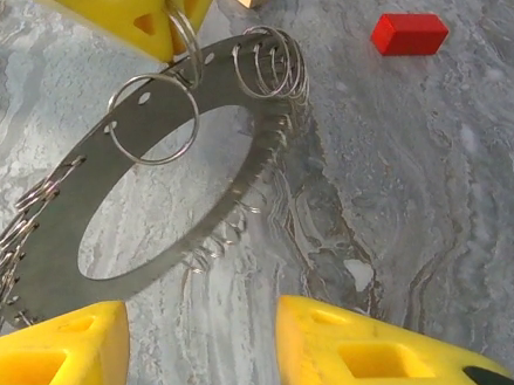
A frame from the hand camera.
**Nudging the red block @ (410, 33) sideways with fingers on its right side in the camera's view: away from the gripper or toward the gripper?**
toward the gripper

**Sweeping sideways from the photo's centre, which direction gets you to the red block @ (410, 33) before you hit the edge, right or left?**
right

